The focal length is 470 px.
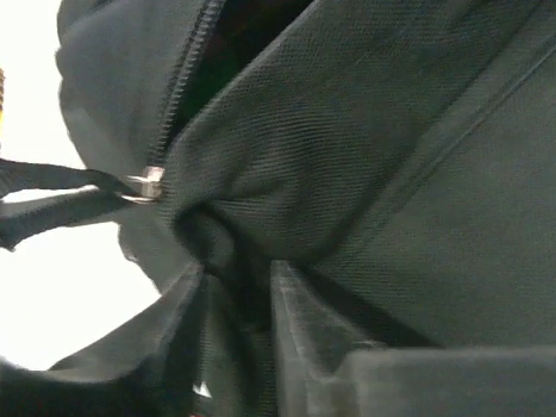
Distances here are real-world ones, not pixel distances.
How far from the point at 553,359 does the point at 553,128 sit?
12.1 centimetres

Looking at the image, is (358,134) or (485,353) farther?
(358,134)

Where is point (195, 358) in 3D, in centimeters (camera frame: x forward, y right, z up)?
(11.7, -2.1, -3.8)

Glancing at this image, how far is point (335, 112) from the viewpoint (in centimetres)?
12.6

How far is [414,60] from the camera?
130 mm

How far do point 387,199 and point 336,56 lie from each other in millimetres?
47

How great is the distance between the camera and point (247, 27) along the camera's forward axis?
0.17 meters

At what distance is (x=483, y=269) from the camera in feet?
0.44

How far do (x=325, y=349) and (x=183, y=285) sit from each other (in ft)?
0.17

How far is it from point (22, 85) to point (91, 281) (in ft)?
0.75

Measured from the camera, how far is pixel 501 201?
13.6cm

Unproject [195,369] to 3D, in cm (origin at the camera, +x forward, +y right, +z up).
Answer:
(11.7, -2.1, -4.1)

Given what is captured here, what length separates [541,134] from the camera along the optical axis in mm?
135

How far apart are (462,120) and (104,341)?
0.12 m

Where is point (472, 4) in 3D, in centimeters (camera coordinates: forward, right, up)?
(12.8, 5.3, 5.6)

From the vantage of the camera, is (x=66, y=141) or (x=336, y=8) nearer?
(x=336, y=8)

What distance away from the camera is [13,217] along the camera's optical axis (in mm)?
93

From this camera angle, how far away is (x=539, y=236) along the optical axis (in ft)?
0.43

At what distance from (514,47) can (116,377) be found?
0.458 feet

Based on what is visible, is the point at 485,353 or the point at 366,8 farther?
the point at 366,8

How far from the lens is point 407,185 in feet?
0.47

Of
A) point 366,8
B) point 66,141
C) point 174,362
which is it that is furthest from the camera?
point 66,141

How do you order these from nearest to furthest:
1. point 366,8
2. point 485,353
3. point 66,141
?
point 485,353 < point 366,8 < point 66,141
